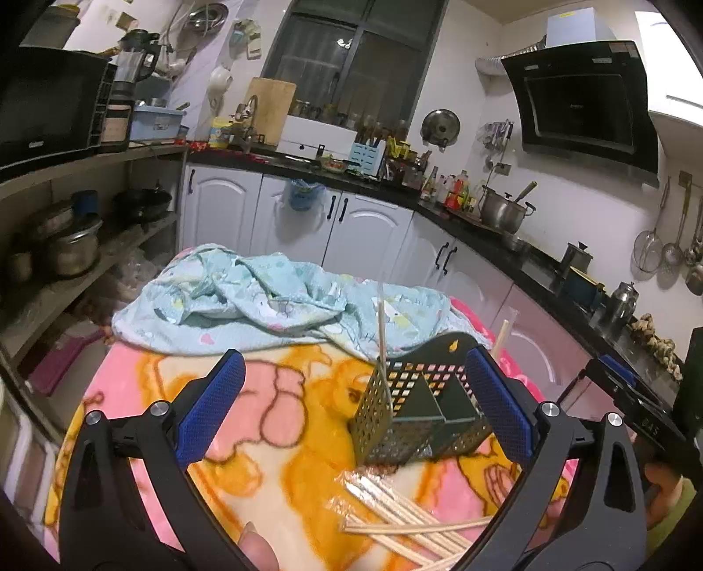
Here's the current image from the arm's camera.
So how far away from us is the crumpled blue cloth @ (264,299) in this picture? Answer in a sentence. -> The crumpled blue cloth @ (264,299) is at a depth of 46.3 centimetres.
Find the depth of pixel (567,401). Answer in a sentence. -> From where the picture was taken, pixel (567,401) is about 44.0 centimetres away.
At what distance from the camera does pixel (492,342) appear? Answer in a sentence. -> The range from the camera to pixel (492,342) is 60.3 centimetres.
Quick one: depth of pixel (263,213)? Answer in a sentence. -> The distance from the camera to pixel (263,213) is 130.6 centimetres.
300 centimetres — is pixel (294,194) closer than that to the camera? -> Yes
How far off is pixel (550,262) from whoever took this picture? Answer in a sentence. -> In this image, the depth of pixel (550,262) is roughly 106.1 centimetres.
